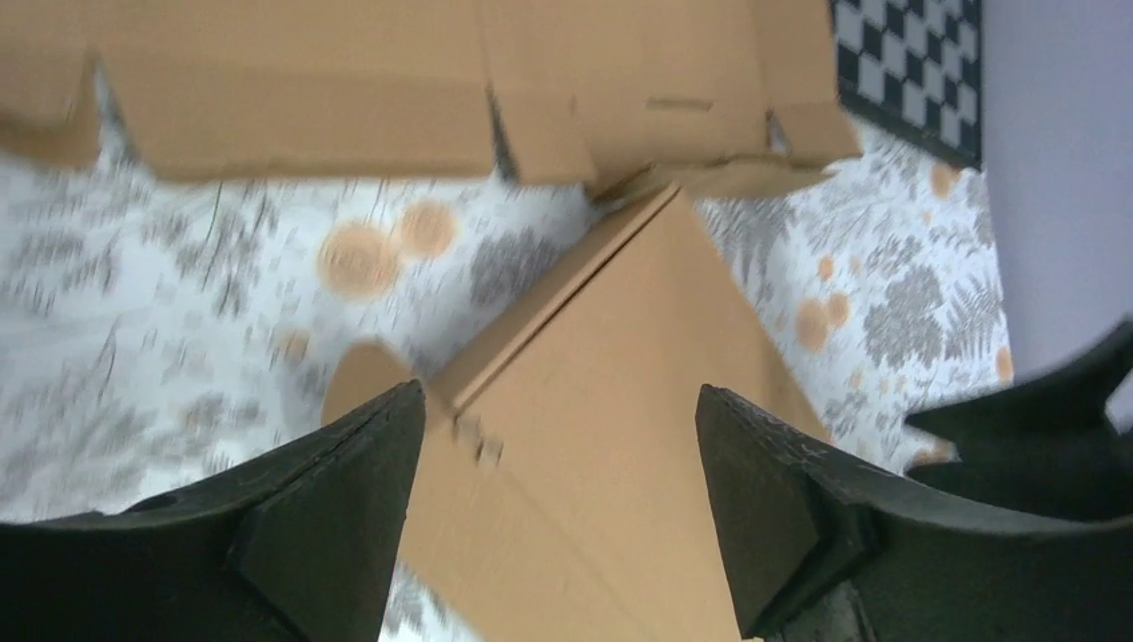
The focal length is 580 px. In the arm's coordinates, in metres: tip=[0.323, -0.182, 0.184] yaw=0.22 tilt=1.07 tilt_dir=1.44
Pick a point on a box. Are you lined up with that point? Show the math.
Box: at (560, 535)
Spot straight below the gripper: (384, 389)
Error right in the image ~ 0.070 m
Error up in the image ~ -0.069 m
Image right, in the arm's axes = (cos(yaw), sin(yaw)) = (cos(0.22), sin(0.22)) = (0.976, 0.218)
Image up, in the arm's axes = (-sin(yaw), cos(yaw)) = (-0.218, 0.976)
Move = error right * image right + error up * image up = 0.070 * (0.976, 0.218) + (-0.069) * (-0.218, 0.976) = (0.083, -0.052) m
New position = tip + move = (0.323, -0.182) + (0.083, -0.052) = (0.406, -0.234) m
Distance to move = sqrt(0.083**2 + (-0.052)**2) = 0.098 m
Lined up (within 0.02 m)? 0.098 >= 0.02, so no
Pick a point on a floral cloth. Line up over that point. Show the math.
Floral cloth: at (190, 294)
Spot straight below the gripper: (384, 389)
Error right in the image ~ -0.087 m
Error up in the image ~ 0.041 m
Image right, in the arm's axes = (cos(yaw), sin(yaw)) = (cos(0.22), sin(0.22)) = (0.976, 0.218)
Image up, in the arm's axes = (-sin(yaw), cos(yaw)) = (-0.218, 0.976)
Move = error right * image right + error up * image up = -0.087 * (0.976, 0.218) + 0.041 * (-0.218, 0.976) = (-0.094, 0.021) m
New position = tip + move = (0.323, -0.182) + (-0.094, 0.021) = (0.229, -0.161) m
Distance to move = sqrt((-0.094)**2 + 0.021**2) = 0.096 m
Lined up to begin with (within 0.02 m)? 0.096 >= 0.02, so no
